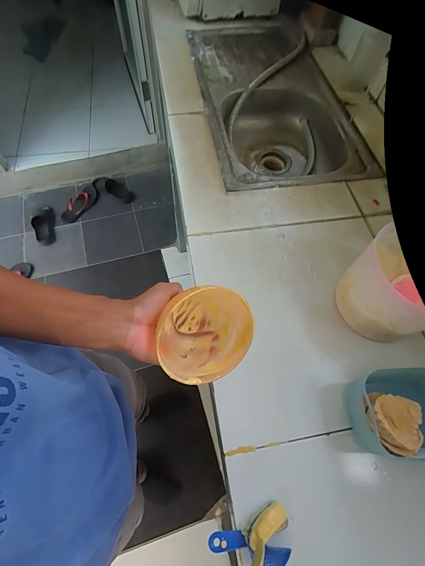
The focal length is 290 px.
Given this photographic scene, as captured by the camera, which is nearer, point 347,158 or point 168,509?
point 347,158

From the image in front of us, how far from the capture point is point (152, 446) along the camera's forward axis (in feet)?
3.967

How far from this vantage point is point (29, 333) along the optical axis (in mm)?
304

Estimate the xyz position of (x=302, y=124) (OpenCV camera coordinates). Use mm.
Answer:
(284, -498, 916)

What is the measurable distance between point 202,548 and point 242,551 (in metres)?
0.806

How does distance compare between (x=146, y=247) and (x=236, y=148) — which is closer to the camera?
(x=236, y=148)

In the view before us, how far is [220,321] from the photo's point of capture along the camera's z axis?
0.408 meters

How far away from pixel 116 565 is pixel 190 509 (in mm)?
279

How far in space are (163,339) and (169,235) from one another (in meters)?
1.238

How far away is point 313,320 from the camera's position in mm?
541

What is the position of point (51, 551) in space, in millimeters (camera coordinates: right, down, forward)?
(-147, 245, 265)

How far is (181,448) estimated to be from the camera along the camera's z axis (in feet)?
3.943

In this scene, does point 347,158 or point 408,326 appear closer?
point 408,326

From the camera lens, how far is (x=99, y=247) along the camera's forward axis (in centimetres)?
154.6

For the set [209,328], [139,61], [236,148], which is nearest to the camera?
[209,328]

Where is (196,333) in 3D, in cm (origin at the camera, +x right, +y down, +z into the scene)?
(-2.3, 7.2, 41.6)

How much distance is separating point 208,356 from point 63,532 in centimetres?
22.7

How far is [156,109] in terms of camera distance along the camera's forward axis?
152.2 cm

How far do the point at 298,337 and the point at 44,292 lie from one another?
1.334 feet

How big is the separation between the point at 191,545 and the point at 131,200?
1.589 m

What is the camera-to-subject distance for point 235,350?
37.9 centimetres

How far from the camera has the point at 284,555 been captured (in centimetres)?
37.9

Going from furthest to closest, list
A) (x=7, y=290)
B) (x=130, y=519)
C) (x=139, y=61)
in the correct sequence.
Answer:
(x=139, y=61), (x=130, y=519), (x=7, y=290)
